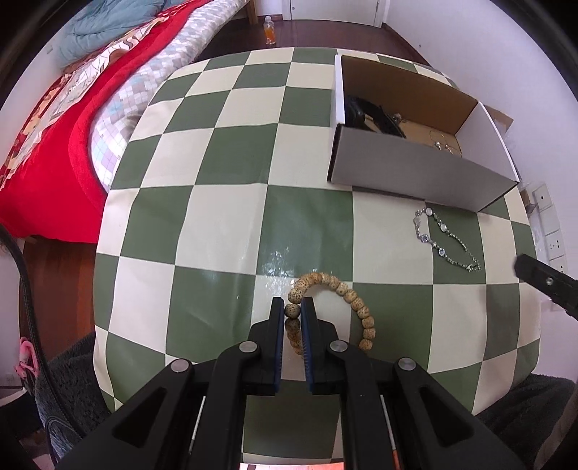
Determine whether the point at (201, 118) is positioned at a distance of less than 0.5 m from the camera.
Yes.
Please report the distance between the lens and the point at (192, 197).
Approx. 19.7 cm.
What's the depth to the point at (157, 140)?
Approx. 22.6 cm.
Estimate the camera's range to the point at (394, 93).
Approx. 18.5 cm.
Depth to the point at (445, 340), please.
Approx. 14.9 cm.
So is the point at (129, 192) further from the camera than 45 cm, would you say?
No.
